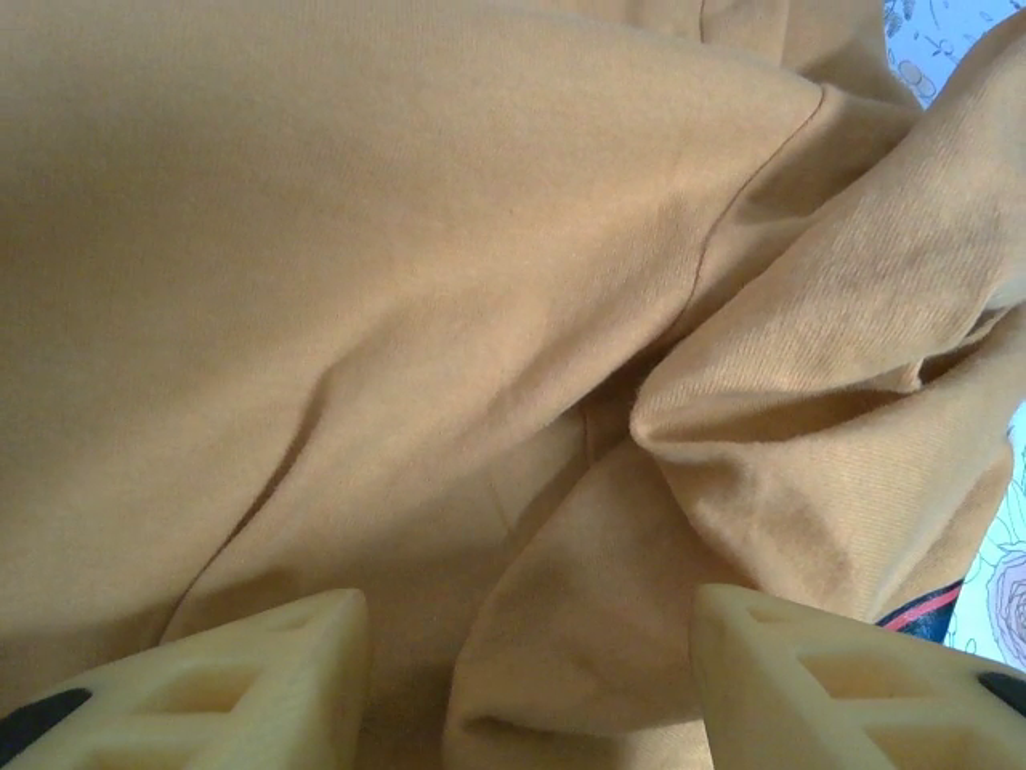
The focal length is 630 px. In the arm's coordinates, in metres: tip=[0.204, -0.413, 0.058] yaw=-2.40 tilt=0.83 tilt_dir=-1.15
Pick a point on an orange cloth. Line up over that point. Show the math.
Orange cloth: at (525, 321)
Going straight down, the gripper lands at: (508, 613)
Error right in the picture ≈ 0.000 m
Error up in the picture ≈ 0.049 m
Picture right, in the arm's axes = (cos(yaw), sin(yaw)) = (cos(-2.40), sin(-2.40)) = (-0.737, -0.675)
Picture up, in the arm's axes = (-sin(yaw), cos(yaw)) = (0.675, -0.737)
Move = error right * picture right + error up * picture up = 0.000 * (-0.737, -0.675) + 0.049 * (0.675, -0.737) = (0.033, -0.036) m
Goal = tip + move = (0.204, -0.413) + (0.033, -0.036) = (0.237, -0.449) m
Distance to move = sqrt(0.033^2 + (-0.036)^2) = 0.049 m
Lined up to begin with (within 0.02 m)? 0.049 >= 0.02, so no
